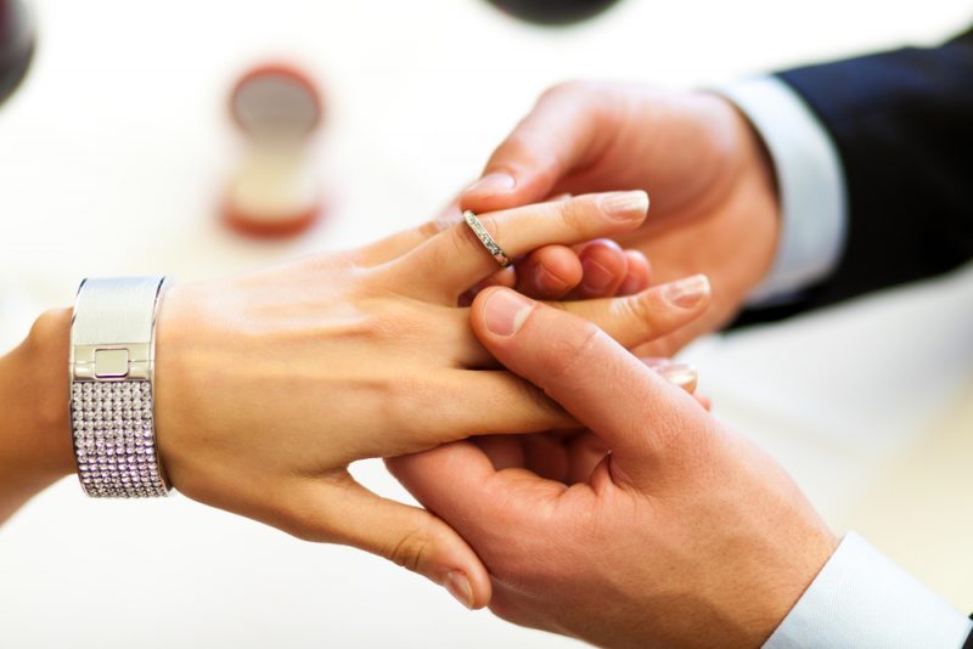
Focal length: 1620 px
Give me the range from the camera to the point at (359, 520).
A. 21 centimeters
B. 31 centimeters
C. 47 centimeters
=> C. 47 centimeters
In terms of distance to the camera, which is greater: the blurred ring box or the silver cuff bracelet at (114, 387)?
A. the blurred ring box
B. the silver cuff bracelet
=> A. the blurred ring box
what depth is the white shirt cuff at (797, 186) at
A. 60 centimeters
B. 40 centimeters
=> A. 60 centimeters
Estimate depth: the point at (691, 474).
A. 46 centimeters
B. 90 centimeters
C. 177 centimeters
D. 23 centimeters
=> A. 46 centimeters
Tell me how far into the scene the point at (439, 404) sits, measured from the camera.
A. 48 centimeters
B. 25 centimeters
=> A. 48 centimeters
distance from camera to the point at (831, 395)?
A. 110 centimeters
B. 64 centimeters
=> B. 64 centimeters
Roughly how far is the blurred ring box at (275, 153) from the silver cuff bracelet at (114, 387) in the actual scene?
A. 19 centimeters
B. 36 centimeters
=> A. 19 centimeters
